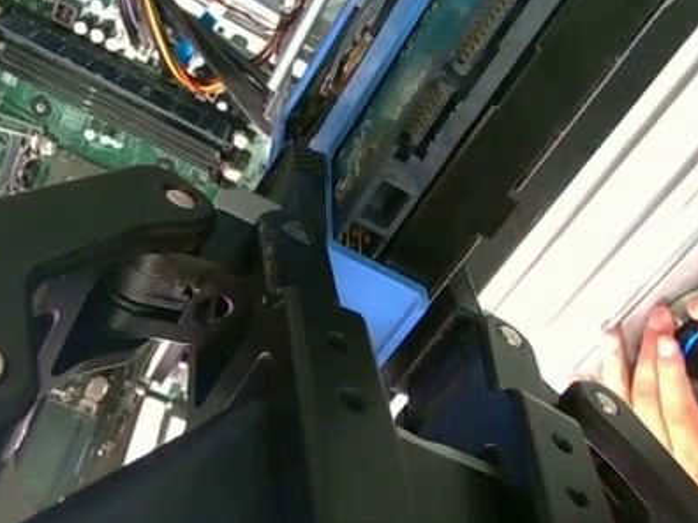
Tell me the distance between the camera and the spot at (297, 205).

about 131mm

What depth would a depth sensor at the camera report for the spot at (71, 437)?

about 430mm

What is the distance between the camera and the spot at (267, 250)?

about 113mm

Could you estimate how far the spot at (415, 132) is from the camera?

about 127mm

